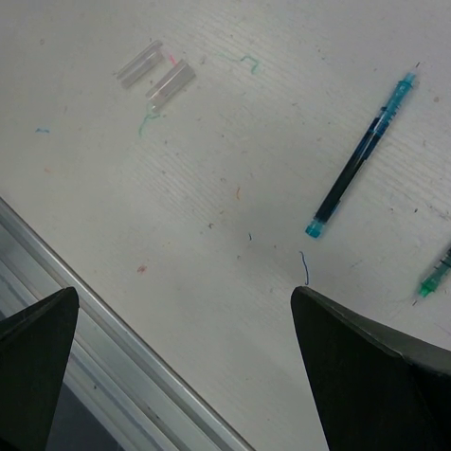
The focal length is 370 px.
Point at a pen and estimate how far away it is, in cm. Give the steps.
Location: (379, 126)
Edges: (311, 235), (417, 64)
Span in pixels = sqrt((417 - 311)^2 + (235 - 64)^2) = 201 px
Real span ≈ 12.3 cm
Distance = focal length * real span / span in pixels = 370 * 12.3 / 201 = 22.6 cm
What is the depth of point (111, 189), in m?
0.317
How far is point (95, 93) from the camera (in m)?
0.317
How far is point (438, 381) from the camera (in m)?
0.063
